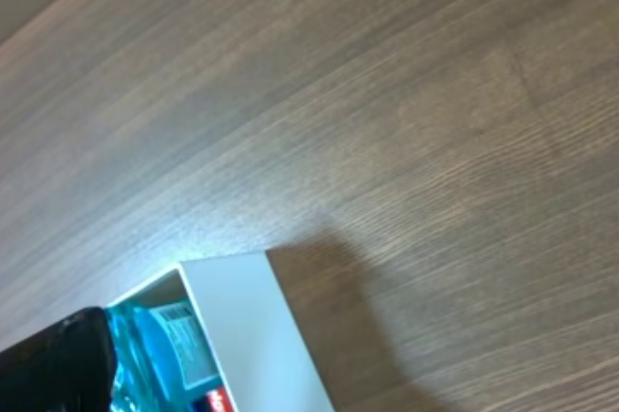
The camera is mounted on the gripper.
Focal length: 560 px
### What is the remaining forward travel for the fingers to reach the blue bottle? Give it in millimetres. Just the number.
172

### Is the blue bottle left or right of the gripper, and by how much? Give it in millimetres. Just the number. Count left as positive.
+138

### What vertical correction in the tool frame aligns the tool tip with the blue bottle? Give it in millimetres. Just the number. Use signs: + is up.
-202

